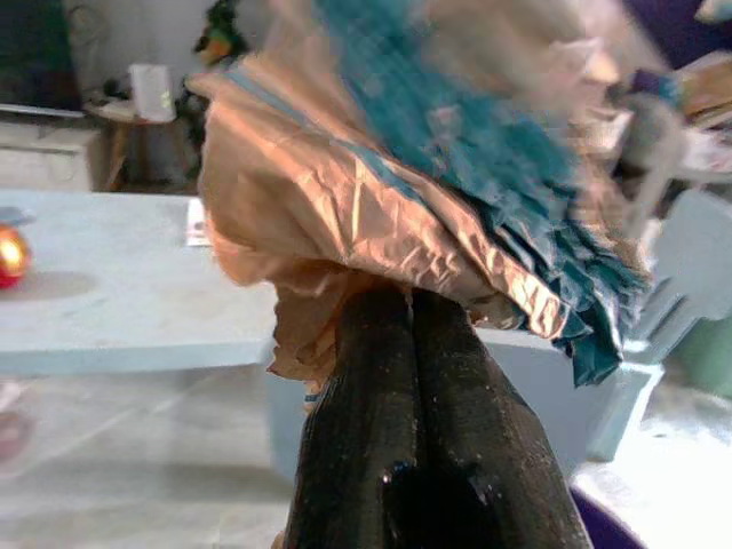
Comparing how far point column 70, row 337 and point column 406, row 280 are from the camera, the farther is point column 70, row 337.
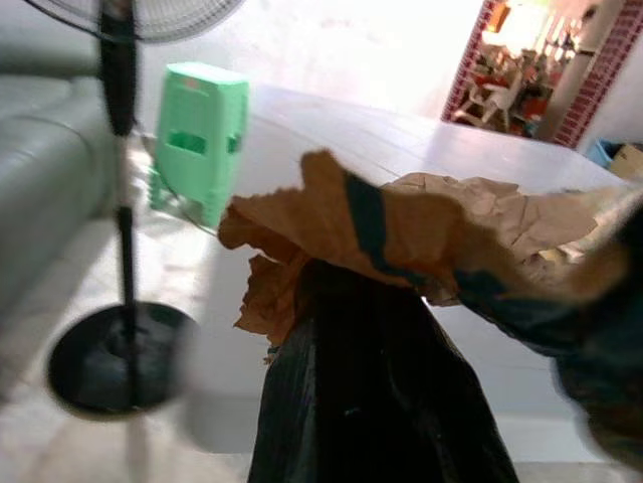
Comparing how far point column 2, row 155 and point column 238, row 203 are from the camera, the farther is point column 2, row 155.
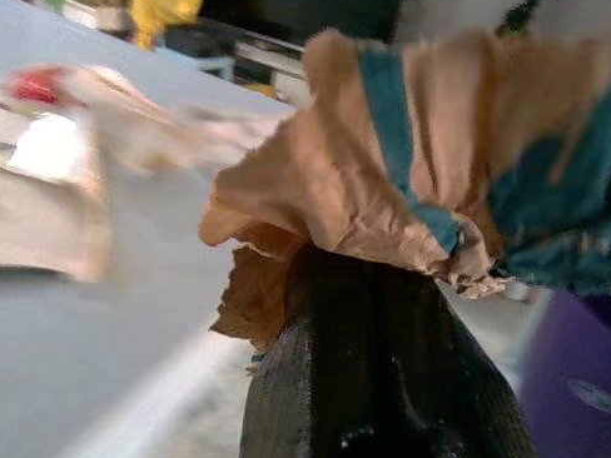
Comparing how far point column 236, row 215 and point column 35, row 139 are from the camera, the farther is point column 35, row 139.
